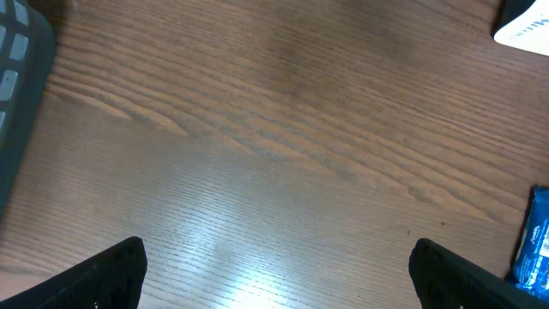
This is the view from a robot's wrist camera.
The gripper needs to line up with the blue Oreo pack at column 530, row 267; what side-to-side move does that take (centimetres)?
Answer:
right 26.8 cm
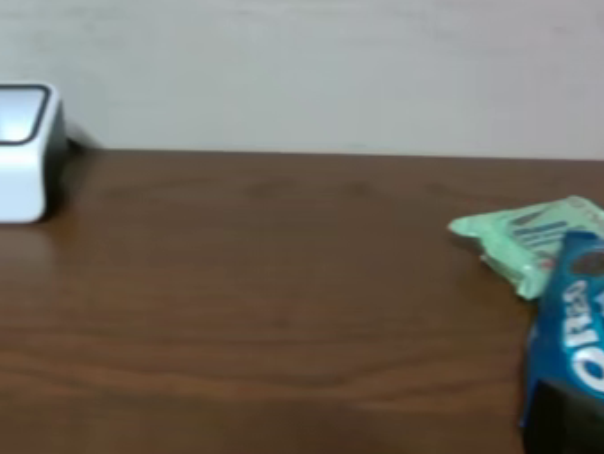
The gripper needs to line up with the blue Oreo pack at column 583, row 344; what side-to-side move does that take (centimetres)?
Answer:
right 19.6 cm
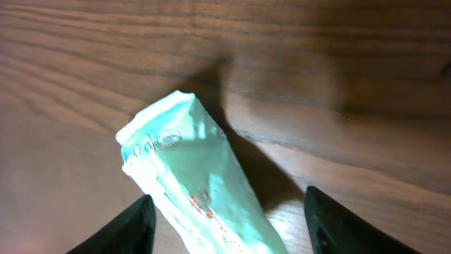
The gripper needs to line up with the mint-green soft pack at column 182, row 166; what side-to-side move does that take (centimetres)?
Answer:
left 2.2 cm
